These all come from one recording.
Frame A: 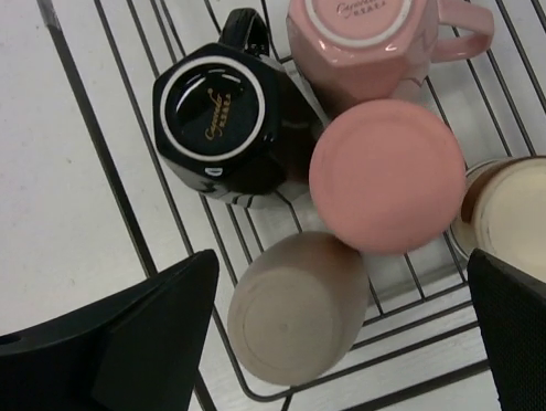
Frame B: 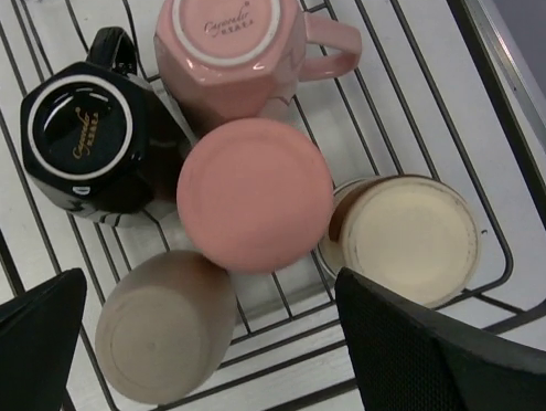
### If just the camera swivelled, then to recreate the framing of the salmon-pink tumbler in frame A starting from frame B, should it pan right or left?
left

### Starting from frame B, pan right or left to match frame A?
left

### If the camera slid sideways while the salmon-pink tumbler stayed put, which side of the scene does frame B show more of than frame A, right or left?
right

